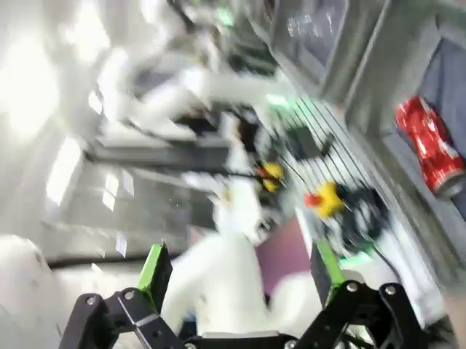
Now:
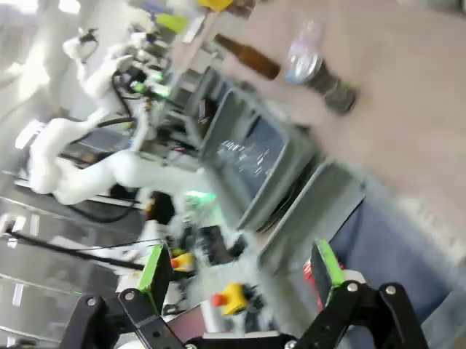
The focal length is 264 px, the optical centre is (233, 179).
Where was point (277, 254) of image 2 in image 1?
[363, 115]
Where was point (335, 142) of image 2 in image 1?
out of view
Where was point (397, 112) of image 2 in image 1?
out of view
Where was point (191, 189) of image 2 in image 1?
[272, 95]
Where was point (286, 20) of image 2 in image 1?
out of view
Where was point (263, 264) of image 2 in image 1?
[351, 126]
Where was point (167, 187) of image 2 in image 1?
[246, 97]
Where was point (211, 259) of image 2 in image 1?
[299, 157]
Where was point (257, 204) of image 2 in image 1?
[335, 66]
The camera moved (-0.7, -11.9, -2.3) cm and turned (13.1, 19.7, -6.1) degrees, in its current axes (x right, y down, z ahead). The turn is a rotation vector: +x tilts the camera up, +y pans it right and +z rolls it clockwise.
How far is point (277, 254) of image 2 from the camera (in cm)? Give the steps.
Match in image 1: (363, 115)
Lens distortion: too large to triangulate
Depth by eye ≈ 41.9 cm
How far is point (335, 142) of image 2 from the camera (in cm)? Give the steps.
Match in image 1: out of view, so can't triangulate
Depth by eye ≈ 45.2 cm
